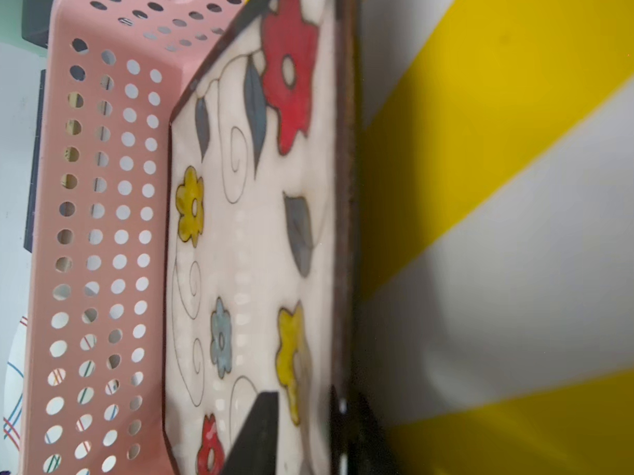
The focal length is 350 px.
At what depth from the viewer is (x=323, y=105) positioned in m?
0.07

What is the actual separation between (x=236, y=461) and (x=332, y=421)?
2.1 cm

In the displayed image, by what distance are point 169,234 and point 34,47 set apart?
0.31 m

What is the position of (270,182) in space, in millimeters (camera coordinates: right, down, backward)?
(-14, -16, -103)

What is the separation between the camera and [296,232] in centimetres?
8.9

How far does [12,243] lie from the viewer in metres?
0.42

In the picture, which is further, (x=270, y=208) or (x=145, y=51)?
(x=145, y=51)

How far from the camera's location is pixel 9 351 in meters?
0.43

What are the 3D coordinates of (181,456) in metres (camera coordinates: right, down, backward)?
(-0.074, 0.111, -0.197)

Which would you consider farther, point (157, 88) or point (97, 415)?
point (157, 88)

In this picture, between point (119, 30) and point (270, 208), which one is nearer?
point (270, 208)

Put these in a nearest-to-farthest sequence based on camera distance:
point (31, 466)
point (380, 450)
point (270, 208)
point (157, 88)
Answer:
1. point (380, 450)
2. point (270, 208)
3. point (31, 466)
4. point (157, 88)

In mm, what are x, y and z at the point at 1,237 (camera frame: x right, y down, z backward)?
(-410, 0, -439)

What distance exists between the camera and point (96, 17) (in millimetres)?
185

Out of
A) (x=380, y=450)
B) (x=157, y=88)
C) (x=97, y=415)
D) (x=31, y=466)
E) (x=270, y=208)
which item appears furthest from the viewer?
(x=157, y=88)

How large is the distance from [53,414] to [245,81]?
188 mm

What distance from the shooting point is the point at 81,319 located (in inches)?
7.53

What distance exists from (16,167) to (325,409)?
51.7 centimetres

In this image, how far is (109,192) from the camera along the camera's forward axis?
0.659ft

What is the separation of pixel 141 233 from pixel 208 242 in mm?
86

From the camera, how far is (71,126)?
0.601ft

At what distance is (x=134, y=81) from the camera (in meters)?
0.21
